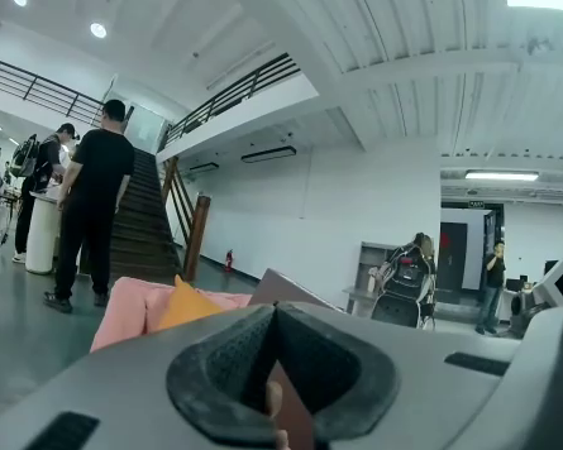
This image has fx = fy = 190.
Query: Give the depth of the spot at (261, 223) relative to the camera. Report lengths in meters.
Result: 3.63 meters
Query: Find the depth of the spot at (378, 166). Report lengths in meters.
Result: 2.56 meters
Query: Which is farther out, the spot at (225, 221) or the spot at (271, 195)?
Result: the spot at (225, 221)
Query: Where along the depth axis is the spot at (110, 204), counting from the camera (meters)?
Result: 1.13 meters
Query: In three-dimensional space, how far apart are the spot at (378, 166) and the spot at (110, 204) (meters)?
Result: 3.13 meters
Query: Is distance camera to the spot at (285, 178) smaller than 1.5 meters?
Result: nope
Query: how far the spot at (285, 178) from the spot at (362, 129)
Report lengths in meters.
Result: 1.63 meters
Query: How much distance separates the camera from the spot at (362, 129) (meters)?
Result: 2.30 meters
